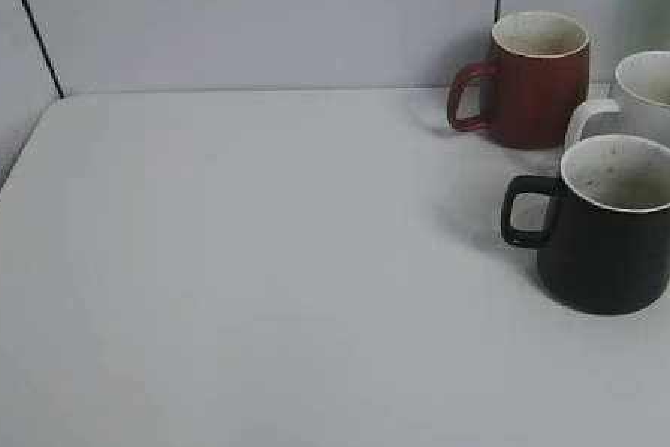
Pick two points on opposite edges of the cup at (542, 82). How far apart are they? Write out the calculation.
Actual span ≈ 9.0 cm
Edge pixels: (479, 63), (584, 96)
Span in pixels = √((584 − 479)² + (96 − 63)²) = 110 px
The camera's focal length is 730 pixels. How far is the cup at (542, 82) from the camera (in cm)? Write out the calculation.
Depth = focal length × actual span / span in pixels = 730 × 9.0 / 110 = 59.7 cm
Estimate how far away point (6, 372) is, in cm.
44.2
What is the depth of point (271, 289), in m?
0.497
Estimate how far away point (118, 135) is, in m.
0.620
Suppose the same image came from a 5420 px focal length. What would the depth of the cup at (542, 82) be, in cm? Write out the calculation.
Depth = focal length × actual span / span in pixels = 5420 × 9.0 / 110 = 443.5 cm
